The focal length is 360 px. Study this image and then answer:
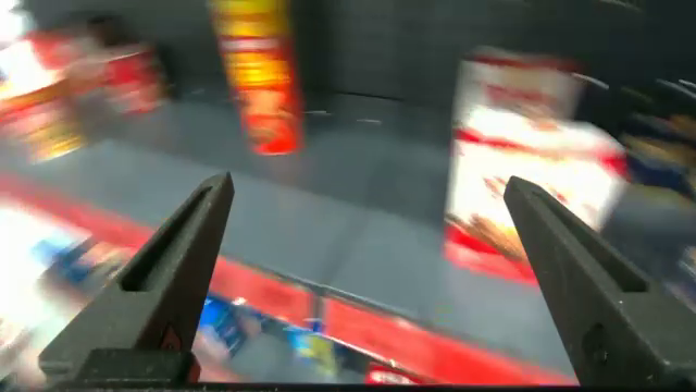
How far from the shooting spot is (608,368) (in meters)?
0.08

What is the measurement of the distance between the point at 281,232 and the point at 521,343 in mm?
257

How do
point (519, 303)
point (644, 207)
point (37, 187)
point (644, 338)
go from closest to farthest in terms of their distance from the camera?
point (644, 338) < point (519, 303) < point (644, 207) < point (37, 187)

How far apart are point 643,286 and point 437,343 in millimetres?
249

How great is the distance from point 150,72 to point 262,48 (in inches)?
12.79

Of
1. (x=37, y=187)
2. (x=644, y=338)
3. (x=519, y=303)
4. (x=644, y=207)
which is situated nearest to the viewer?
(x=644, y=338)

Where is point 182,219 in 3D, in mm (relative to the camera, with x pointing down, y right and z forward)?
(7, -46, 101)

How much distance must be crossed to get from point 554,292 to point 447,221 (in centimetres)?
31.0

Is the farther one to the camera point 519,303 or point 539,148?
point 519,303

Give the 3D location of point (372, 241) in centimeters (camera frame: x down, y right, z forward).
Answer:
(5.2, 2.8, 38.9)

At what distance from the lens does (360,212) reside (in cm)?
42.3

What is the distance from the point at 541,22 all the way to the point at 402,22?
0.498 ft

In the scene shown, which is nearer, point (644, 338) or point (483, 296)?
point (644, 338)

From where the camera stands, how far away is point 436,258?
36.5cm

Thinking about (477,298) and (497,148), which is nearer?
(497,148)

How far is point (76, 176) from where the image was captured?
1.697 ft

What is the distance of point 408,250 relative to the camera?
0.38 m

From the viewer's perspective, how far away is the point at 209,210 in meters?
0.11

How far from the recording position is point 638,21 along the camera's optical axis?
357mm

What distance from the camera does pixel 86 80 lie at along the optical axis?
726mm

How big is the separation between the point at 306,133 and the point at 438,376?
386mm

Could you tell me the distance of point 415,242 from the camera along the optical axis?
38.3cm

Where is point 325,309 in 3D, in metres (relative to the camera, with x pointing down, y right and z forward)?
(0.111, -0.019, 0.342)
